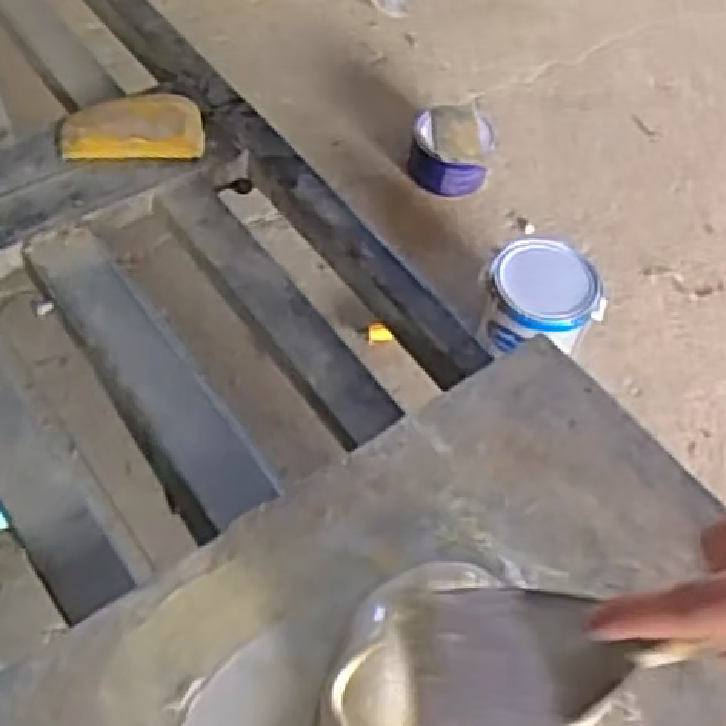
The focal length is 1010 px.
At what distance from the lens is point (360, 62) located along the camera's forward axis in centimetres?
196.3

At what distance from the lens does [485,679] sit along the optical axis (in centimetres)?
44.9

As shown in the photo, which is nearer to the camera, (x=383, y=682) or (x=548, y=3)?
(x=383, y=682)

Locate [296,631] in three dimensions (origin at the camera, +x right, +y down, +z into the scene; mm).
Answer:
(-34, 135, 512)

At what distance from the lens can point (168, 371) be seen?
618 millimetres

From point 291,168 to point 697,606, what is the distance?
450mm

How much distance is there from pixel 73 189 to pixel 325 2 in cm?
149.5

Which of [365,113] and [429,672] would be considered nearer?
[429,672]

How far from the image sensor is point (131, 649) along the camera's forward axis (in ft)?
1.631

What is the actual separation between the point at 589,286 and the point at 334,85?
0.720 metres

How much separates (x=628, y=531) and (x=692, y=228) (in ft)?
4.333

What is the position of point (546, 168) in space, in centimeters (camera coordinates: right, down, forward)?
(32.9, -34.9, 181.2)

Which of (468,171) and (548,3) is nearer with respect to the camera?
(468,171)

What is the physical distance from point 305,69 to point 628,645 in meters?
1.657

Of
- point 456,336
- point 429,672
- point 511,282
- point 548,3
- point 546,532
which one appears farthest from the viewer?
point 548,3

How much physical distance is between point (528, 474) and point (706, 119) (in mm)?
1600

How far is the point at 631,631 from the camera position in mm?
418

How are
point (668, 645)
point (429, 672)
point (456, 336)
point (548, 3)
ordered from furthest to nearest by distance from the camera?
point (548, 3), point (456, 336), point (429, 672), point (668, 645)

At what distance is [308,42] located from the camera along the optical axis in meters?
1.970

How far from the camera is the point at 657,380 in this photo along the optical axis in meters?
1.568

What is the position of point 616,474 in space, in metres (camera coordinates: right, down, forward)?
(0.148, 0.065, 0.603)

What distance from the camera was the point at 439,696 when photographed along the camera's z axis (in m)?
0.451

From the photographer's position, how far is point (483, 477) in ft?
1.928
